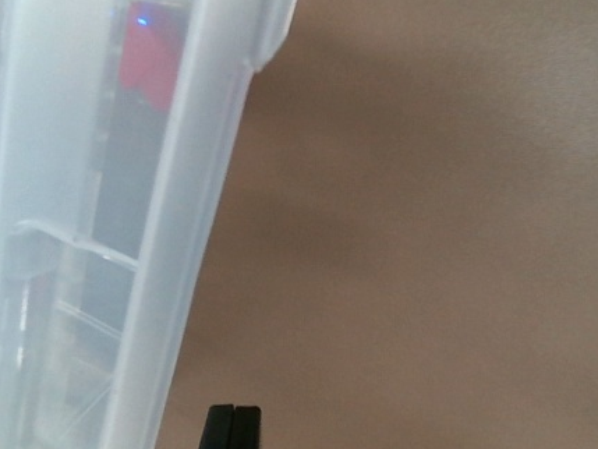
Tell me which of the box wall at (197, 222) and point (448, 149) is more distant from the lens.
Point (448, 149).
